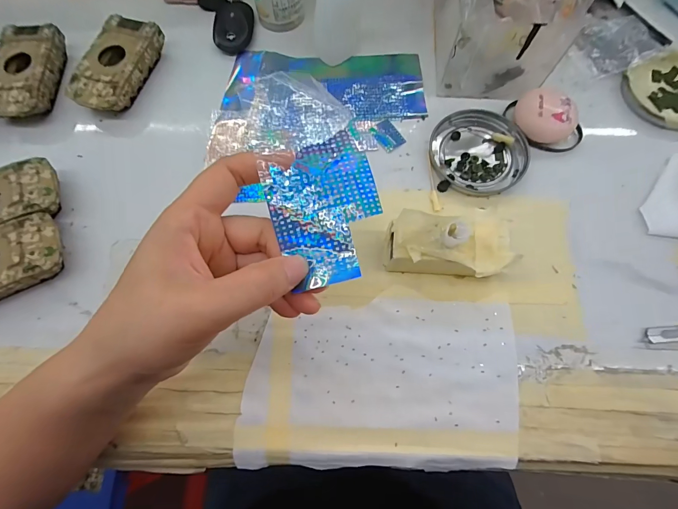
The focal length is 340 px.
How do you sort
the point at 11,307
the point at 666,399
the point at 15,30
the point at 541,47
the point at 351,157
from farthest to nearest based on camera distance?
the point at 15,30 > the point at 541,47 > the point at 11,307 > the point at 666,399 > the point at 351,157

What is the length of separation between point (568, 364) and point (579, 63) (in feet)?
0.88

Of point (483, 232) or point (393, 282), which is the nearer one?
point (483, 232)

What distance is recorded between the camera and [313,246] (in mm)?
182

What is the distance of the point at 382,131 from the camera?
0.30 metres

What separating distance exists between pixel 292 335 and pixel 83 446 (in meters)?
0.13

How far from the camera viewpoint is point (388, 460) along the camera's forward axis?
0.22m

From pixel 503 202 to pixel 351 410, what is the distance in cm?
19.9

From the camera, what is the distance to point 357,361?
0.791 ft

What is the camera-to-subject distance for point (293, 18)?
335 mm

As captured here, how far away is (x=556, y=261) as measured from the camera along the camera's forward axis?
263 millimetres

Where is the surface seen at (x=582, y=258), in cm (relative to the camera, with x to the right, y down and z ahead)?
(18.6, 0.3, 26.4)

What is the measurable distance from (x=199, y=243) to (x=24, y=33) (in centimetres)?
32.6

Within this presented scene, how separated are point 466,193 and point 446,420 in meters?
0.17

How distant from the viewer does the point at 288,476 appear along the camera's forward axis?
0.34m

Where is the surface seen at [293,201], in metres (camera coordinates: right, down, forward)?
(-0.024, -0.028, 0.183)

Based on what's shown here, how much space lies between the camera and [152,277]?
154 millimetres

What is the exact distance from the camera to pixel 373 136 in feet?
0.99

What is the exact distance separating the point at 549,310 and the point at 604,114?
19.3 cm

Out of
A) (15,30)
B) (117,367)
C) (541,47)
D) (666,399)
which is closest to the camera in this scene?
(117,367)

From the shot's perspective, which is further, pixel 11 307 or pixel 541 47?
pixel 541 47

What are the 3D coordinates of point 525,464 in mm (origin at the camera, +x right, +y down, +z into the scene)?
(120, 135, 221)

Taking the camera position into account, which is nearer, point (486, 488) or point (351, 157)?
point (351, 157)
